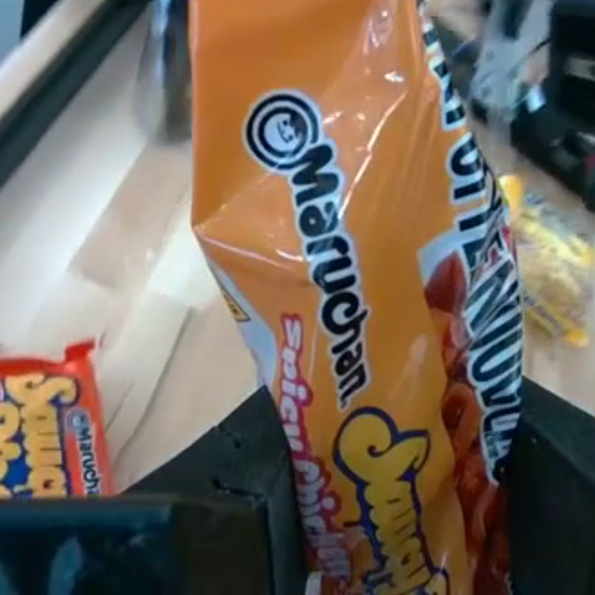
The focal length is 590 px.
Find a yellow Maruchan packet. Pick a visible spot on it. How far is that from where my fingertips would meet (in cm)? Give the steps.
Where the fingertips would meet: pixel (395, 378), depth ≈ 11.0 cm
Yellow Maruchan packet: pixel (556, 248), depth ≈ 52.4 cm
Forward = object depth − fingertip depth = 52.4 − 11.0 = 41.4 cm
Right of the fingertips ≈ 18.2 cm
Down from the fingertips ≈ -4.3 cm
Total distance = √(forward² + right² + down²) = √(41.4² + 18.2² + (-4.3)²) = 45.4 cm
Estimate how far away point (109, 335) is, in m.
0.332
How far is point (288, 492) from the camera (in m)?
0.067
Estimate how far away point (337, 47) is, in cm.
6.9
